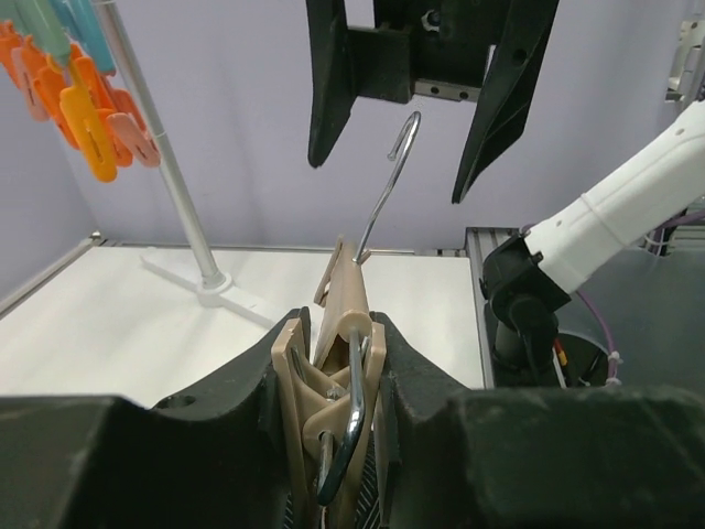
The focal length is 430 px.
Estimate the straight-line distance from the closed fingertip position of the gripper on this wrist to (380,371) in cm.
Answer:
5.2

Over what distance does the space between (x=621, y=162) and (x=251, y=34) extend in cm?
61.1

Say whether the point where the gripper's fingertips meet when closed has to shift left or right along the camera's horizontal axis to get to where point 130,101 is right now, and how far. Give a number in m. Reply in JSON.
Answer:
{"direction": "left", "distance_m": 0.159}

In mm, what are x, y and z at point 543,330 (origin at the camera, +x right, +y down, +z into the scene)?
(192, 61, 440)

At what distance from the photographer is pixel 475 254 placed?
0.719m

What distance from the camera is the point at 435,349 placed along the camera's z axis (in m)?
0.541

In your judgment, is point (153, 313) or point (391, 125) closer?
point (153, 313)

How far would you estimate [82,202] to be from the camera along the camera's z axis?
2.742 ft

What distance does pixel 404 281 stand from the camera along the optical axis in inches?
26.26

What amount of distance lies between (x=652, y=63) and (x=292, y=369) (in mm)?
734

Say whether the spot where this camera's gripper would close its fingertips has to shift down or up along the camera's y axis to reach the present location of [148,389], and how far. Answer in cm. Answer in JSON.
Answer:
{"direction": "down", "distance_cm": 12.5}

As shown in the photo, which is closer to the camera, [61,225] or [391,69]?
[391,69]

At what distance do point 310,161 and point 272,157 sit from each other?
50.9 cm

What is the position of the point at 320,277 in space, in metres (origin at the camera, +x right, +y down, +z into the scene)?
(-0.056, 0.010, 0.681)

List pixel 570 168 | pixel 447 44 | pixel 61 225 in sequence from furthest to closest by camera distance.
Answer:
pixel 61 225 → pixel 570 168 → pixel 447 44

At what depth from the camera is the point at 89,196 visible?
33.19 inches

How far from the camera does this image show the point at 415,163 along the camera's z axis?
2.374 ft

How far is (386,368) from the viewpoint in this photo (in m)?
0.097

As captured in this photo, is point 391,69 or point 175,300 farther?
point 175,300

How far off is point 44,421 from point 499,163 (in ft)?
2.452

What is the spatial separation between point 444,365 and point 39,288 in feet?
2.179

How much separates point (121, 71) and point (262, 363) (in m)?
0.493

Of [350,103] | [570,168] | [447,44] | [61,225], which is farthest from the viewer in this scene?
[61,225]

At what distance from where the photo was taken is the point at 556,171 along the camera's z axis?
2.305 ft

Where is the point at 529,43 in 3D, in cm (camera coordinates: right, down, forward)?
(8.7, -11.4, 21.4)

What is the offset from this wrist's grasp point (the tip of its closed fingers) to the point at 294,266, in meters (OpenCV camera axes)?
(-0.095, -0.024, 0.566)

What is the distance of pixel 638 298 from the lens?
602 mm
